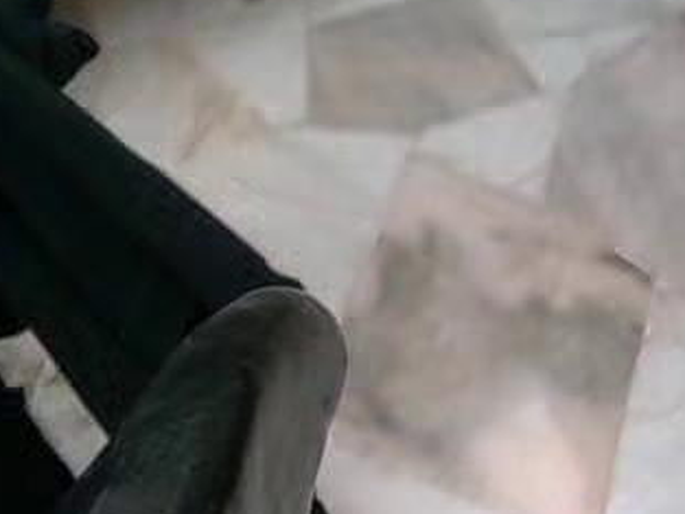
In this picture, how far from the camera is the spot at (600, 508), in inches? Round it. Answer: 29 in
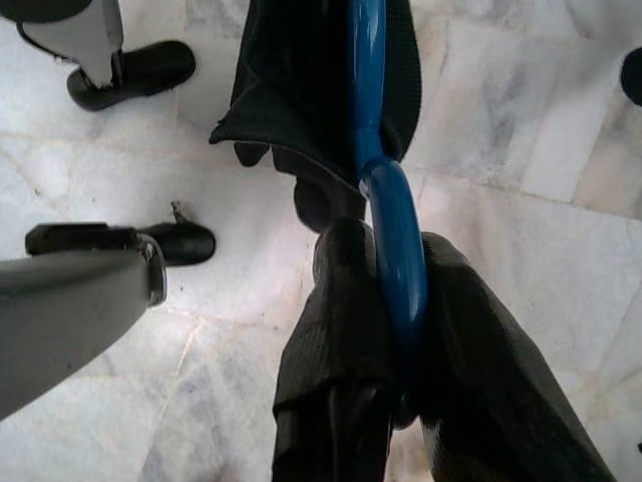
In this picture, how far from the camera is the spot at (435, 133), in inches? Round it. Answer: 28 in
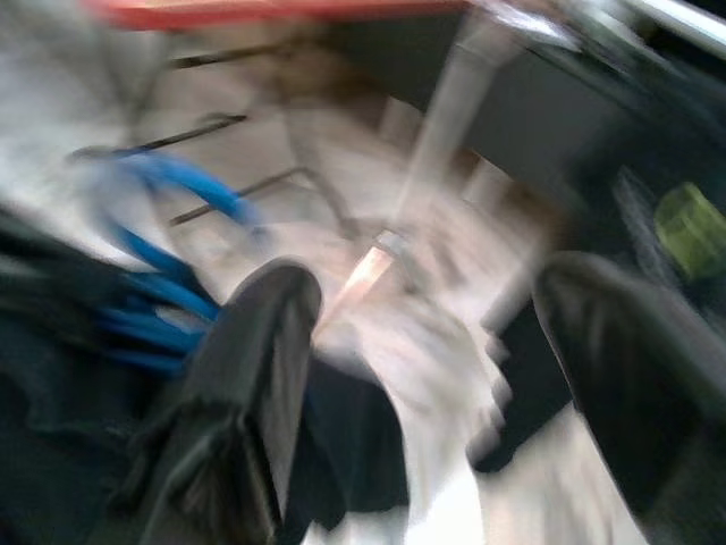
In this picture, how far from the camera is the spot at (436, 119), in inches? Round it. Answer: 30 in
